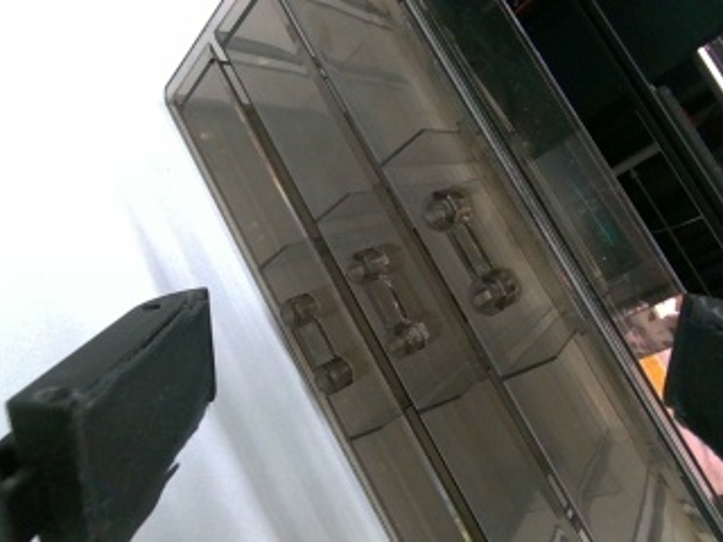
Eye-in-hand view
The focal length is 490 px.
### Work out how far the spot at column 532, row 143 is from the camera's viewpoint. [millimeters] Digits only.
240

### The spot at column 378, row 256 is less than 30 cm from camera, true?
Yes

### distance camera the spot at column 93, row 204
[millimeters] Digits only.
160

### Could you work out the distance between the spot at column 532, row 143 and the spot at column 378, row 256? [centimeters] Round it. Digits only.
13

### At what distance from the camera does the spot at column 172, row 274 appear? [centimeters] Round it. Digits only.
17

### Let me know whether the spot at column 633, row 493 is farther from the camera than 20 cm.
No

